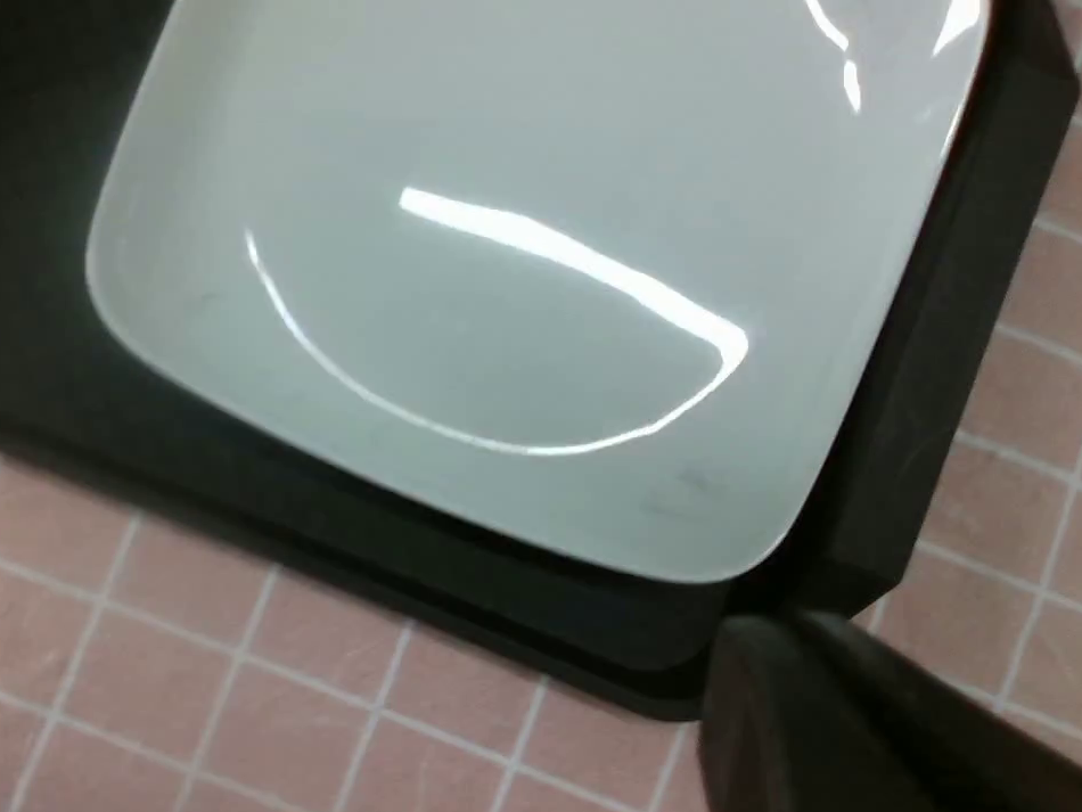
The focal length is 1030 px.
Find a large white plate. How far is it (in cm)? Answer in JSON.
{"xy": [502, 235], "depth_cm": 34.5}
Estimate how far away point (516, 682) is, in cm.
35.0
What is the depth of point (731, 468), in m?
0.344
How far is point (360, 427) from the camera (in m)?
0.335
